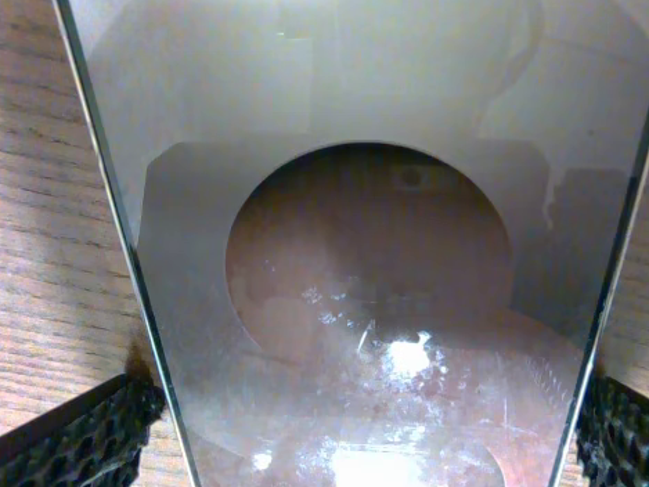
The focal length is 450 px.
Given pixel (100, 394) and pixel (533, 169), return the one closer to the camera. Use a full sentence.
When pixel (100, 394) and pixel (533, 169) are compared by distance to the camera, the closer is pixel (533, 169).
Give an estimate of the distance between pixel (440, 169) and pixel (100, 394). Tell me briefly.
As the crow flies, pixel (440, 169) to pixel (100, 394) is 7.4 cm.
From this vantage point, how far off is pixel (440, 169)? Tell me briefly.
The distance between the lens and pixel (440, 169) is 6.2 cm.
